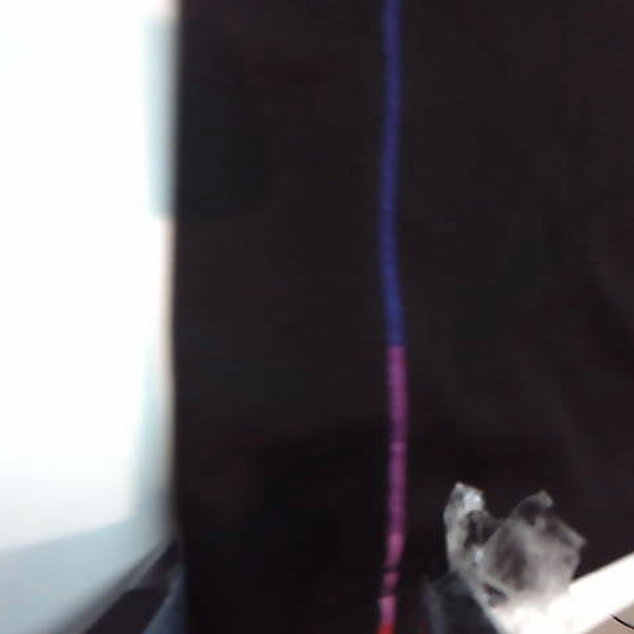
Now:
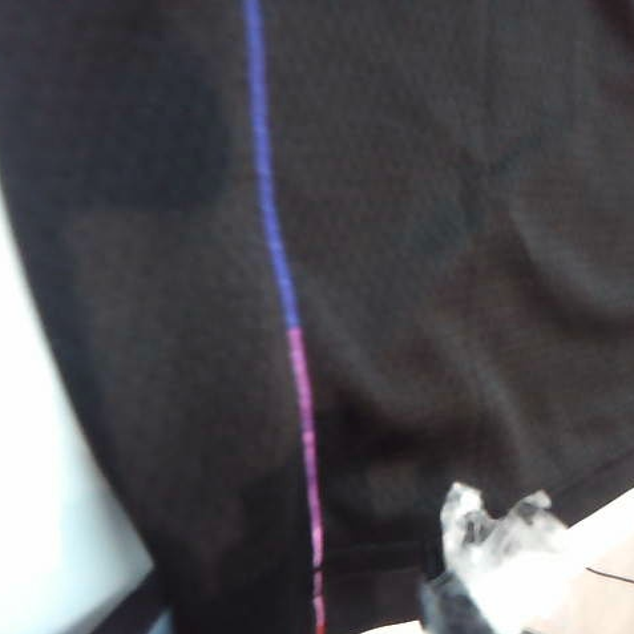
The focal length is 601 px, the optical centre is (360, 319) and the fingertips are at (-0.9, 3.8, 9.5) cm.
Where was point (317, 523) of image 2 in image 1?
[398, 528]
